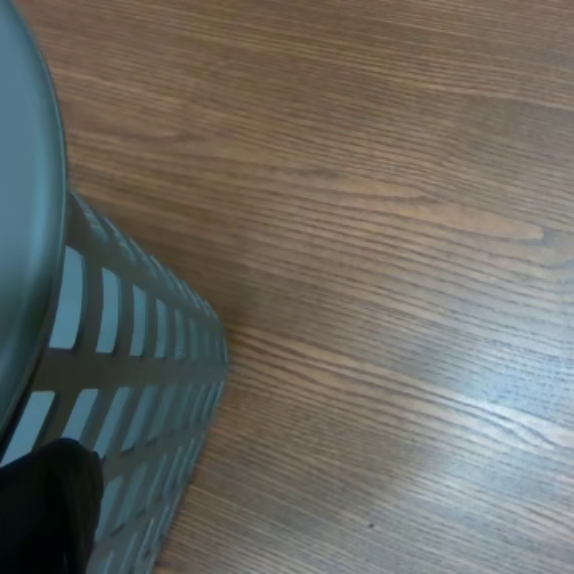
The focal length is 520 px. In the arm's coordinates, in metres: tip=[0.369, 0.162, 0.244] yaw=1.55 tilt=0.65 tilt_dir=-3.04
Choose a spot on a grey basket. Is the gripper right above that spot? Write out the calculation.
Grey basket: at (0, 300)
Going straight down, the gripper lands at: (374, 413)
Gap right in the picture: about -0.050 m
Gap up in the picture: about 0.027 m
Picture right, in the arm's axes = (cos(yaw), sin(yaw)) = (cos(1.55), sin(1.55)) = (0.021, 1.000)
Picture up, in the arm's axes = (-sin(yaw), cos(yaw)) = (-1.000, 0.021)
Move = gap right * picture right + gap up * picture up = -0.050 * (0.021, 1.000) + 0.027 * (-1.000, 0.021) = (-0.028, -0.049) m
New position = tip + move = (0.369, 0.162) + (-0.028, -0.049) = (0.341, 0.113) m
Distance to move = sqrt((-0.028)^2 + (-0.049)^2) = 0.056 m
Lined up (within 0.02 m)? 0.056 >= 0.02, so no
